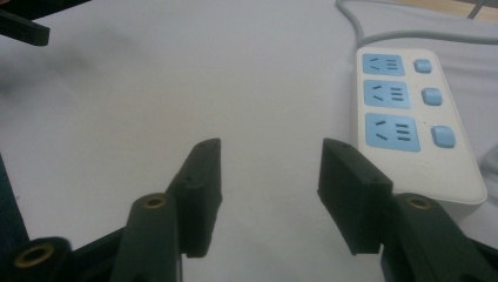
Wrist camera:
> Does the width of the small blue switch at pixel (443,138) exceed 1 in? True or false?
False
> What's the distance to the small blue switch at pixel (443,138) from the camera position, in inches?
6.7 in
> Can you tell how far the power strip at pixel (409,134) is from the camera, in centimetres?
17.7 cm
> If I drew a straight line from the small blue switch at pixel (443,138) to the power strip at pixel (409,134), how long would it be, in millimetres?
21 mm
